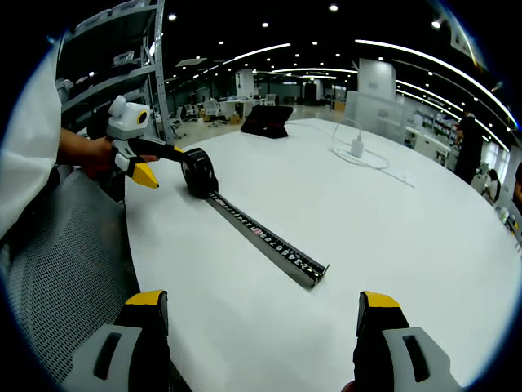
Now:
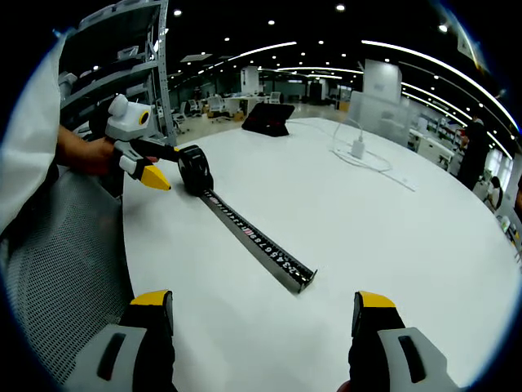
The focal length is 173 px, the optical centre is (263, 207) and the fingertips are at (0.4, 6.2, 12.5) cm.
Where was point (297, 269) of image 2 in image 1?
[309, 265]
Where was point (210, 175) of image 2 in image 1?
[214, 177]
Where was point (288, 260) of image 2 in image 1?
[299, 257]
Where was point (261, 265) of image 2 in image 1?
[272, 263]
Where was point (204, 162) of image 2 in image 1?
[208, 165]
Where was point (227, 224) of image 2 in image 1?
[236, 225]
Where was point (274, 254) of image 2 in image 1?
[285, 252]
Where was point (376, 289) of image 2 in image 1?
[380, 289]
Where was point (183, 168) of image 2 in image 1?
[188, 171]
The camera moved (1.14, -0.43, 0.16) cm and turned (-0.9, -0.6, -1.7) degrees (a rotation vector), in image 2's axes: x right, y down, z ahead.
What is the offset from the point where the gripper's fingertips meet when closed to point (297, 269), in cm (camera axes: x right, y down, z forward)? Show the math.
Same point in image 1: (309, 265)
Lens distortion: too large to triangulate
Depth by eye: about 16.9 cm
Right of the camera: about 3.5 cm
Down from the camera: about 6.5 cm
Offset = (right, down, depth) - fingertips = (3.5, 6.5, 16.9) - (0.4, 6.2, 12.5) = (3.1, 0.3, 4.4) cm
Between the fingers? no
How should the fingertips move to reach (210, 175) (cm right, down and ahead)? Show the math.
Same point in image 1: (214, 177)
Lens distortion: small
Without the rotation = (214, 177) rotated by (0.9, 0.6, 1.7) degrees = (217, 173)
Disparity in x = 217 - 210 = 7 px, too small to triangulate
Depth by eye: about 29.9 cm
Right of the camera: about -9.7 cm
Down from the camera: about -5.8 cm
Offset = (right, down, depth) - fingertips = (-9.7, -5.8, 29.9) - (0.4, 6.2, 12.5) = (-10.1, -12.0, 17.4) cm
Between the fingers? no
